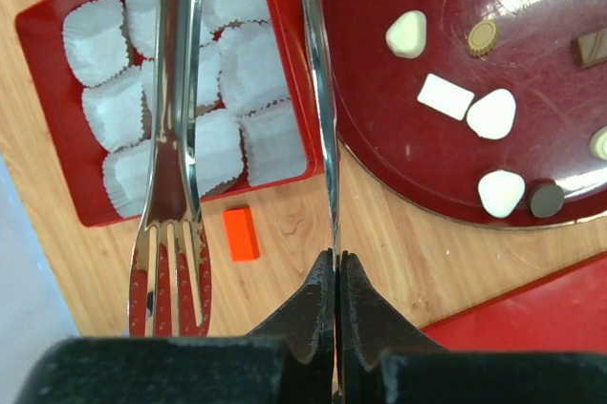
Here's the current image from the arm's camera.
Could a parallel gripper set to 1 centimetre close around the chocolate located at (492, 113)?

No.

I need to know which is nearer the camera, the small orange block located at (241, 232) or the chocolate located at (492, 113).

chocolate

Not the pixel distance, the real one: how far is the chocolate located at (492, 113) from the small orange block located at (241, 232)? Use centimeters.

24.2

From this vantage point, how far off is the plate located at (407, 150)? Use centimeters.

33.3

